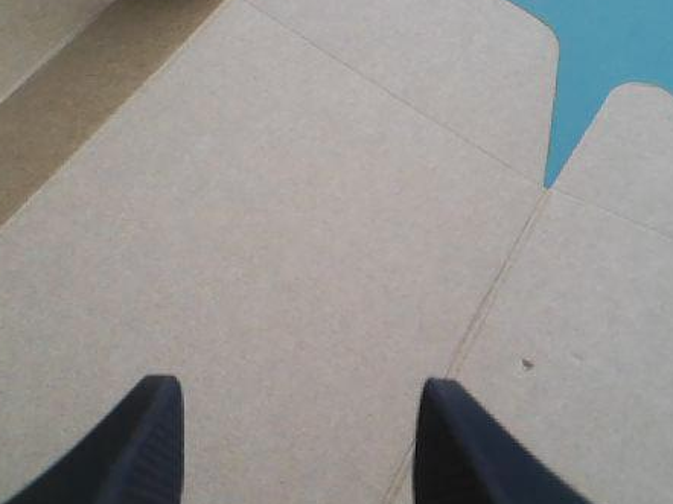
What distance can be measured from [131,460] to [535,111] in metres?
0.34

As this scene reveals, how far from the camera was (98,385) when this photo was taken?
0.29m

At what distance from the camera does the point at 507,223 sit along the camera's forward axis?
0.36 m

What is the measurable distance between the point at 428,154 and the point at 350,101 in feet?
0.17

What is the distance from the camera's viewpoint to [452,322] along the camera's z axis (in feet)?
1.07

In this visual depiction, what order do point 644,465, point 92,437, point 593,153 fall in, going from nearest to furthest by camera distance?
1. point 92,437
2. point 644,465
3. point 593,153

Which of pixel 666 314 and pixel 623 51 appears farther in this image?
pixel 623 51

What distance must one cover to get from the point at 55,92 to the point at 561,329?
268mm

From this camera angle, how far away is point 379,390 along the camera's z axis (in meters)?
0.31

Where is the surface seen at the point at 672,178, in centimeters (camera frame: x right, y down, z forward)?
(16.2, -3.6, 37.7)

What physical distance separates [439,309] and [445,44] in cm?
16.7

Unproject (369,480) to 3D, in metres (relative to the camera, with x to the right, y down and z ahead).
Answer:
(0.012, 0.086, 0.288)

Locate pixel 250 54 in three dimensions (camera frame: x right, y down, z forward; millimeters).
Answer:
(-47, -108, 406)

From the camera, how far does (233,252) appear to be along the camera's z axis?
0.34 m

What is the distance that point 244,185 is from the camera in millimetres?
358

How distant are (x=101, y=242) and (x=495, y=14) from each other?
258 mm

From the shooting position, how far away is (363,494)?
0.29 meters

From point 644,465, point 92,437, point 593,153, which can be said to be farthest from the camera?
point 593,153

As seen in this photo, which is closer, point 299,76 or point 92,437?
point 92,437

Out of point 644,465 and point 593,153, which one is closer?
point 644,465

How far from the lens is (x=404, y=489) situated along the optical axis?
28.8 centimetres

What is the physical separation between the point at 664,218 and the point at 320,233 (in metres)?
0.16

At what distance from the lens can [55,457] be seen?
0.915 ft
